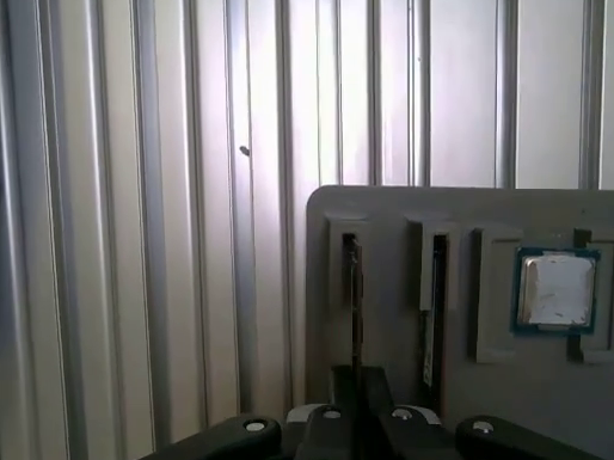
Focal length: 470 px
Input: Say the depth of the spot at pixel (418,139).
Output: 8.3 in
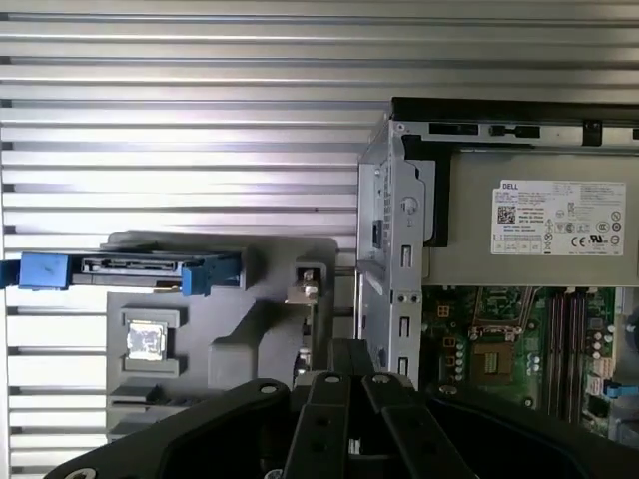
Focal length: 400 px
Input: Say the depth of the spot at pixel (475,303).
Output: 14.2 in
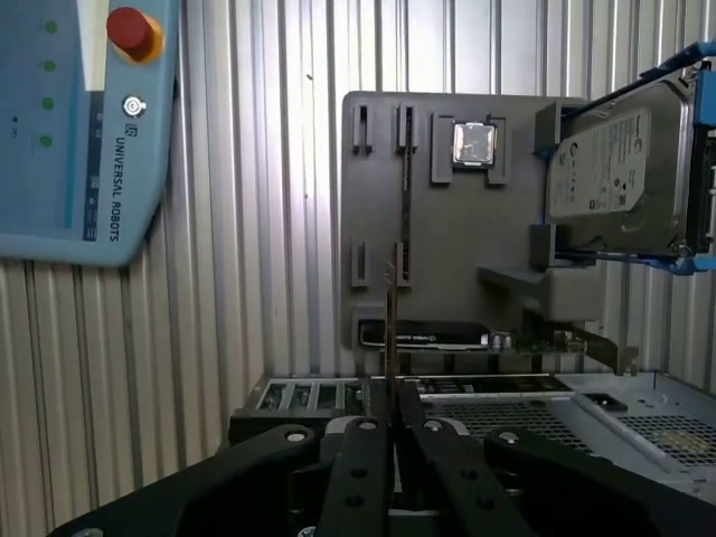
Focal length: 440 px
Input: Say the depth of the spot at pixel (46,386).
Output: 14.9 in
